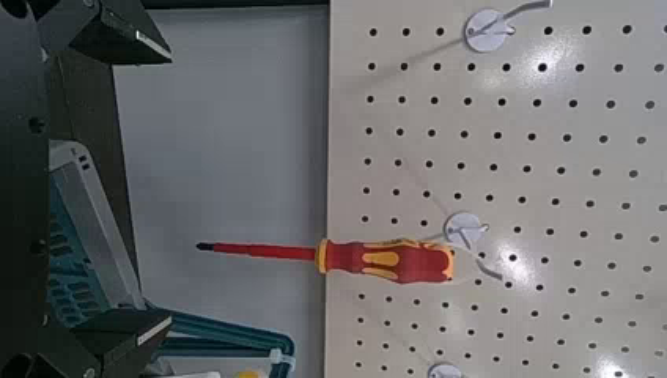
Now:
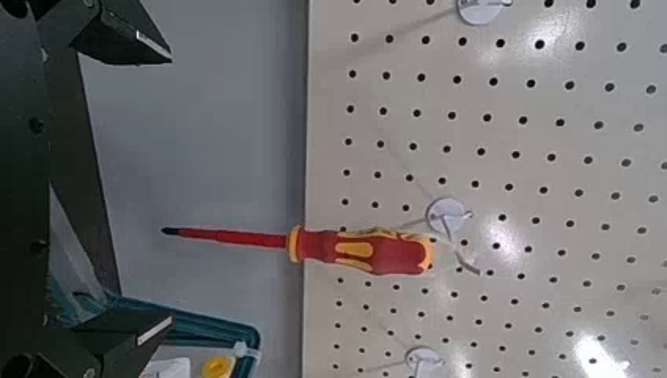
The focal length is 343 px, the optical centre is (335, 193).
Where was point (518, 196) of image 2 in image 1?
[531, 208]
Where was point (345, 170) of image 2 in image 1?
[365, 188]
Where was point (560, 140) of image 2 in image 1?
[568, 155]
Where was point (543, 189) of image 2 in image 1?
[555, 201]
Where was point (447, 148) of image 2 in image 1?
[461, 165]
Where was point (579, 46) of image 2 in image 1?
[579, 68]
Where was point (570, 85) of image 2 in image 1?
[573, 103]
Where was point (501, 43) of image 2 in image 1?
[507, 67]
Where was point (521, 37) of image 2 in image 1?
[525, 61]
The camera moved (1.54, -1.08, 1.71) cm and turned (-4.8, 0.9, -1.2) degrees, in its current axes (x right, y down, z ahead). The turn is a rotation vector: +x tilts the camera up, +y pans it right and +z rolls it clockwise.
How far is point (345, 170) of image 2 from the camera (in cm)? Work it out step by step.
Same point in image 1: (365, 188)
Lens distortion: small
Without the rotation = (365, 188) rotated by (4.8, -0.9, 1.2) degrees = (360, 160)
Shift in x = 360 - 345 = 15 px
Pixels from centre = 360 - 335 = 25 px
Depth = (focal length * move right - pixels from centre * move ahead) / shift = (343 * 1.54 - 25 * 1.71) / 15 = (528.22 - 42.75) / 15 = 485.47 / 15 = 32.4 cm
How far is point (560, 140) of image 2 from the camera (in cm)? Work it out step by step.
Same point in image 1: (568, 155)
Lens distortion: small
Without the rotation = (568, 155) rotated by (4.8, -0.9, 1.2) degrees = (564, 131)
Shift in y = 131 - 140 = -9 px, too small to triangulate
Estimated depth: about 28.2 cm
